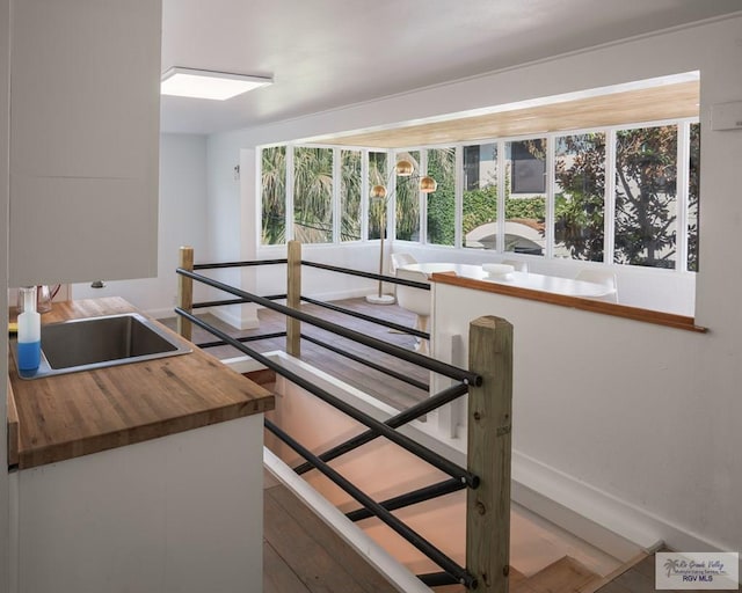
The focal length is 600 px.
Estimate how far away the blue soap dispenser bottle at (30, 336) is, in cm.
190.6
